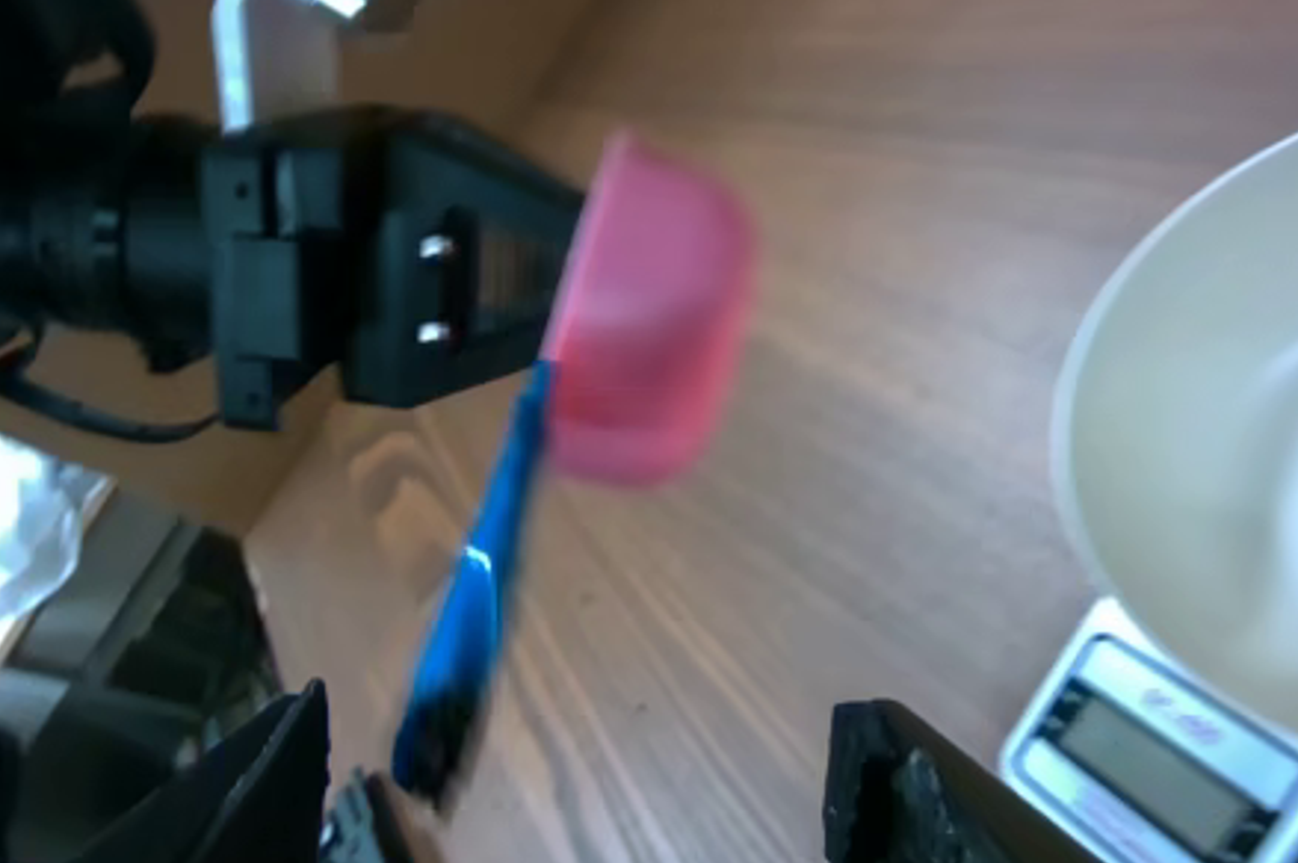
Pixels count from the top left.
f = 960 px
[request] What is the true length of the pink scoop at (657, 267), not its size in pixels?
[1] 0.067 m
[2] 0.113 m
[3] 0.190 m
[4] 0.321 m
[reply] 1
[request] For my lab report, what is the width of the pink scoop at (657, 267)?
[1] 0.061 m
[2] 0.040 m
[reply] 2
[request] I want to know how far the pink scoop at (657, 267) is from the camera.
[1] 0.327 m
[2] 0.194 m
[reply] 2
